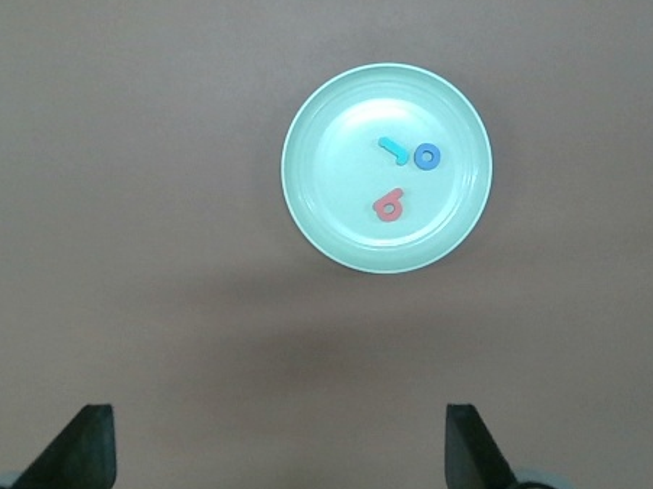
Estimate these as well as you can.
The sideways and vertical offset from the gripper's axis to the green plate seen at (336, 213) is three centimetres right and two centimetres up.
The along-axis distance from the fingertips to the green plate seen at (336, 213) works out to thirty-nine centimetres.
